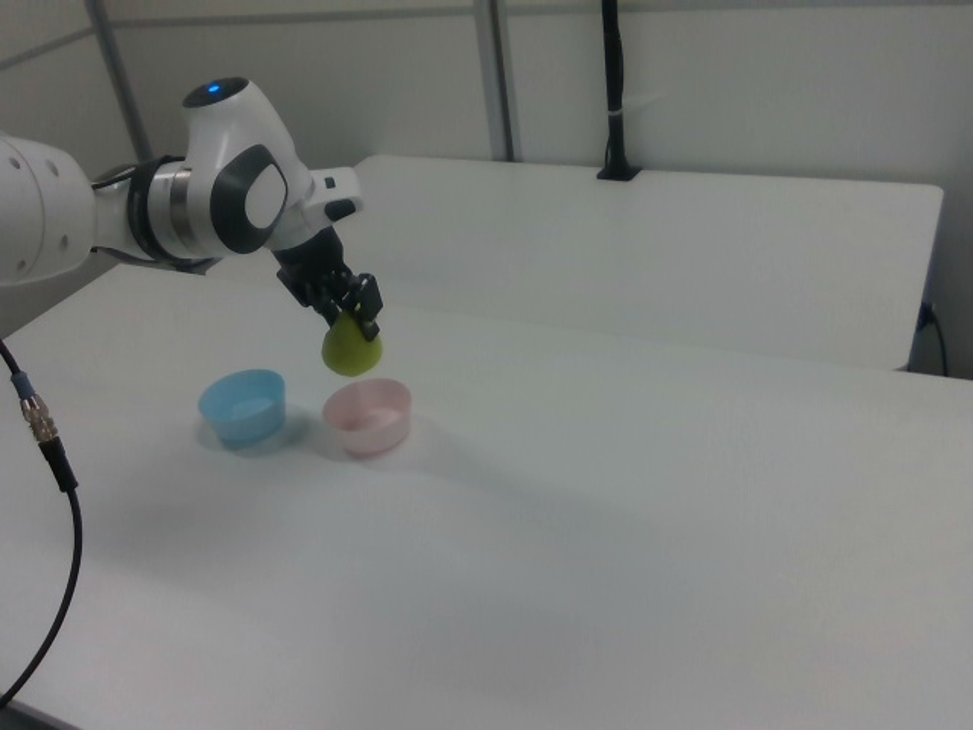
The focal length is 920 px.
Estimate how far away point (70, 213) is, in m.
0.685
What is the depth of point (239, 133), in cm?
90.4
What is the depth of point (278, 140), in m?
0.947
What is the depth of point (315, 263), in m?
1.044
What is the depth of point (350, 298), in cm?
110.5
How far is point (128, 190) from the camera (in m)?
0.905
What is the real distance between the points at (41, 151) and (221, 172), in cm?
21.1
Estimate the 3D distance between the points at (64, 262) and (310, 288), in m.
0.415
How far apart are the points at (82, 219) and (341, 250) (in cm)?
39.9
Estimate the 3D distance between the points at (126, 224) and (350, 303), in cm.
28.2
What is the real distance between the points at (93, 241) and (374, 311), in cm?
42.3
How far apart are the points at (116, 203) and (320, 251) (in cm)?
22.5
